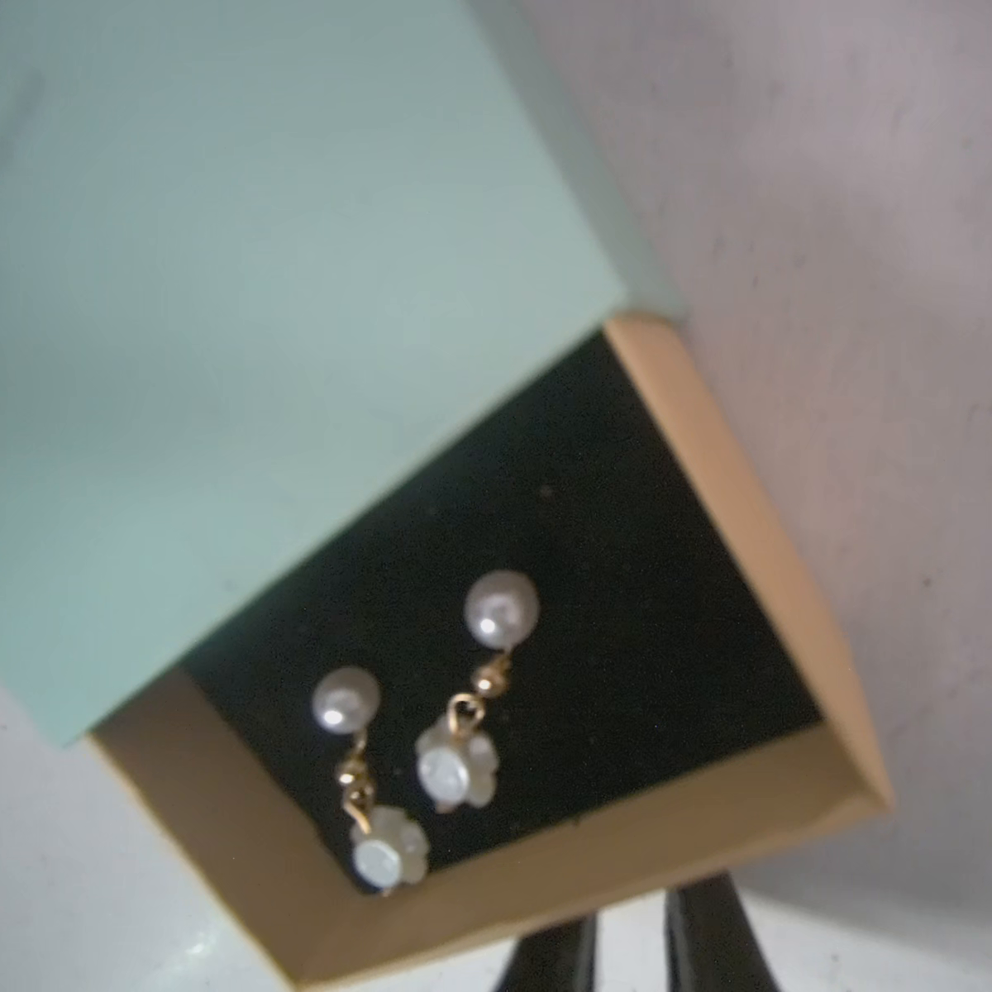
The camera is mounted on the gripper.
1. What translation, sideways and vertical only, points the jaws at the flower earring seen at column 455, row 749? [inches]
0.9 in to the left / 0.8 in up
